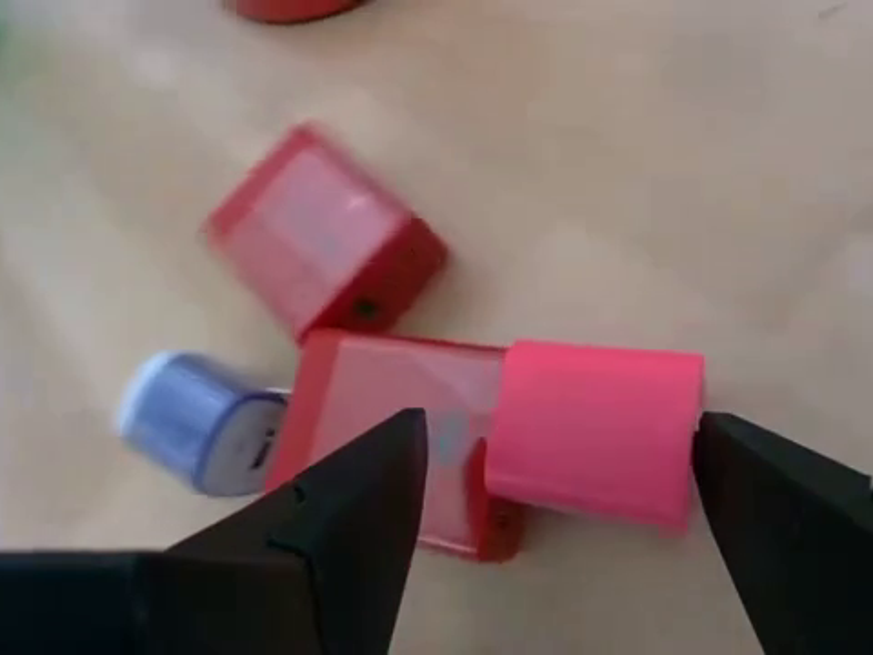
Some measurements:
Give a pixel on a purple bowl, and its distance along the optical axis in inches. I don't see a purple bowl.
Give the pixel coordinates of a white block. I can't tell, because I don't see any white block.
Tell me the sideways distance I'd have to cover to line up with the pink-red block at (593, 437). Use inches. 0.2 inches to the right
Follow the gripper's pointing line: does it get within 1.9 inches of the red block at (448, 404)? yes
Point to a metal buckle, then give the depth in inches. I'd need a view that shows the metal buckle, and this one doesn't.
